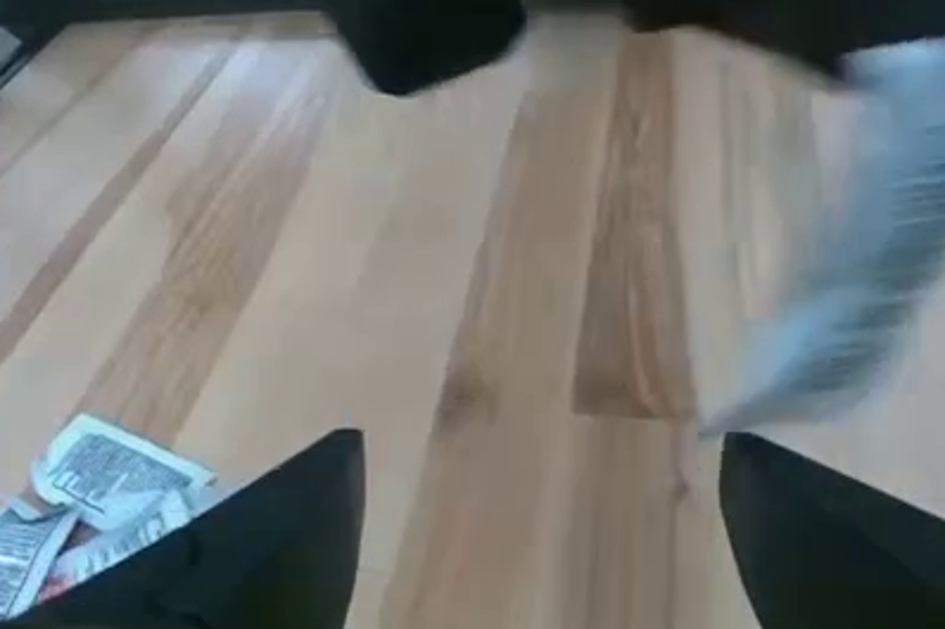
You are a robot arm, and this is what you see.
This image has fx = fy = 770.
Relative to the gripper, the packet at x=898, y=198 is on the right.
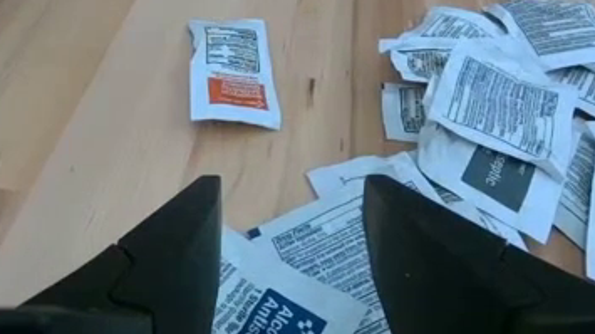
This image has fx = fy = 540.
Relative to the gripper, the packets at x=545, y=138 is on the right.
